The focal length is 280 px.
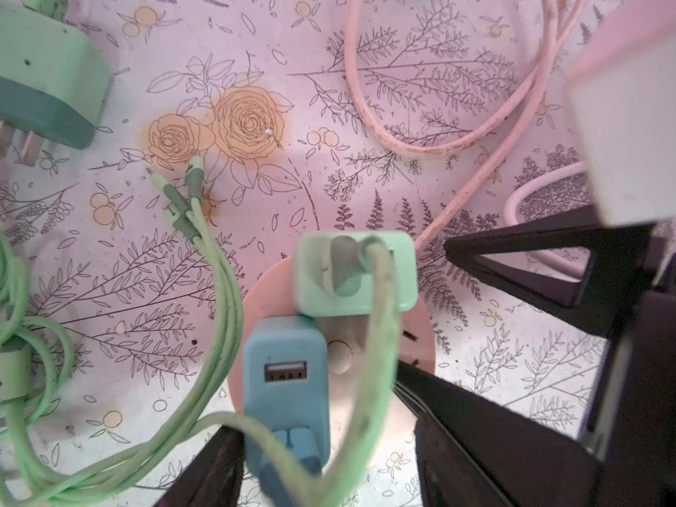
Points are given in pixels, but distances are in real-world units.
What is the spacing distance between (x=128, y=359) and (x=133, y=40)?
15.8 cm

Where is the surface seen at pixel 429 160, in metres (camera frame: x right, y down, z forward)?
(0.056, -0.053, 0.179)

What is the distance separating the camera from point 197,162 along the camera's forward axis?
153mm

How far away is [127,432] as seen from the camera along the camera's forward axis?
0.136m

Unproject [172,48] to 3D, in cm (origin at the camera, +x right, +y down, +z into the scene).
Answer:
(-9.1, -10.5, 15.8)

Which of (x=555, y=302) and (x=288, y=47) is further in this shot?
(x=288, y=47)

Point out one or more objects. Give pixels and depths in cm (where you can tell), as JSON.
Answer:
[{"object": "socket", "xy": [272, 290]}, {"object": "blue plug", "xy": [285, 377], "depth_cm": 8.5}, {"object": "mint green plug", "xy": [352, 273]}, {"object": "loose mint plug", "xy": [30, 83], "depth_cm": 12.3}]

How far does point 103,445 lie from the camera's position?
13.3 centimetres

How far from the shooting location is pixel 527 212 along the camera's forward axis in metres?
0.189

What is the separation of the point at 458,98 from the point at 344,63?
7.6 centimetres

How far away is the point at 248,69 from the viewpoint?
165 mm

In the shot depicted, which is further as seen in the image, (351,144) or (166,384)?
(351,144)

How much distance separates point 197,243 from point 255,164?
0.051 m

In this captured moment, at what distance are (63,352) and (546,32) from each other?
34.1 cm

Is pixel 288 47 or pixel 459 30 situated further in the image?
pixel 459 30

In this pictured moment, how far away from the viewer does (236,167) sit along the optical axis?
158mm

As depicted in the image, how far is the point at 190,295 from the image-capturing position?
14.7 centimetres

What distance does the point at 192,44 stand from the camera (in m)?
0.161
